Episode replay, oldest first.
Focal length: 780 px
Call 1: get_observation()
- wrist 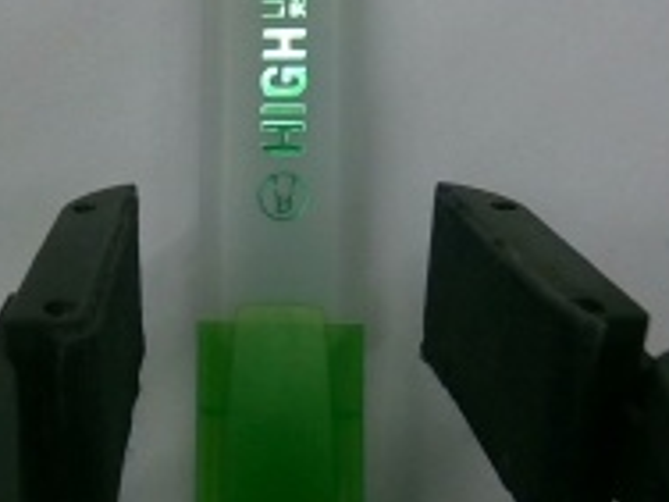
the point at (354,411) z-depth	114 millimeters.
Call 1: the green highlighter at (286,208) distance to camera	115 millimeters.
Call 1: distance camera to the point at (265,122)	115 millimeters.
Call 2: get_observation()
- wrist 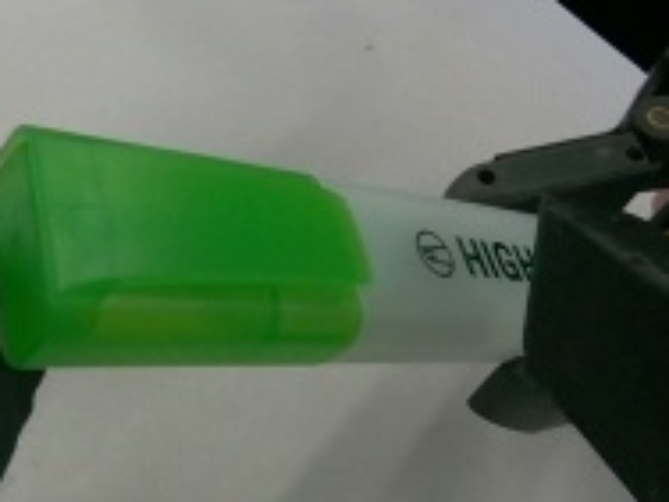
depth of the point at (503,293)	122 millimeters.
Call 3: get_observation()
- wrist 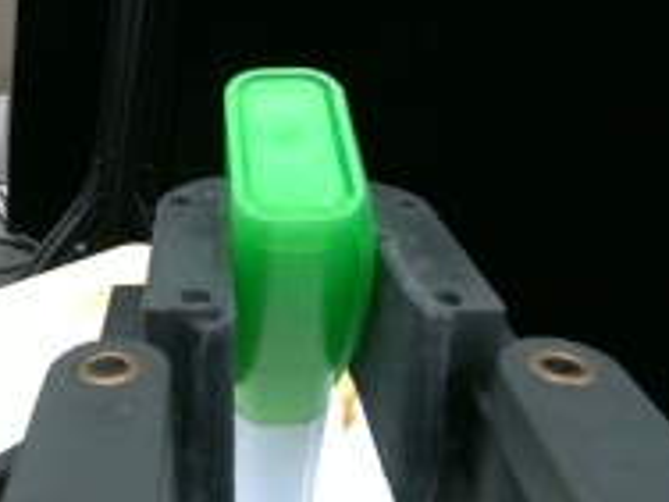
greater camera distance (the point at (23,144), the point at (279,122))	The point at (23,144).
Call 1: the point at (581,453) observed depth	78 millimeters.
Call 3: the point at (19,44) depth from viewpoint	1323 millimeters.
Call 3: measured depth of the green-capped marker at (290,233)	87 millimeters.
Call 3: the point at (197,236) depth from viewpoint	93 millimeters.
